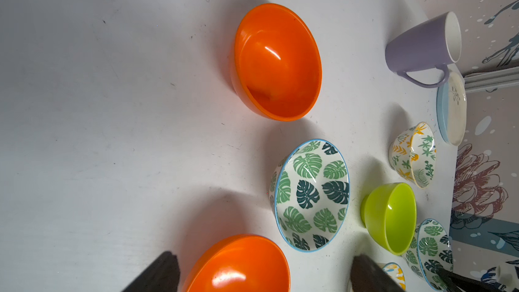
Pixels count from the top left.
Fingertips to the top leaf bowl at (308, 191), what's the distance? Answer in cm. 20.2
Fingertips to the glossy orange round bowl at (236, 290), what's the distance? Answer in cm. 16.6
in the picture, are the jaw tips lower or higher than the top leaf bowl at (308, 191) lower
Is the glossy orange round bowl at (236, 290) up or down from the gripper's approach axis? down
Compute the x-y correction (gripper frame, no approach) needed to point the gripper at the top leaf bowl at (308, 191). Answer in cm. right: 5.7, down: 9.6
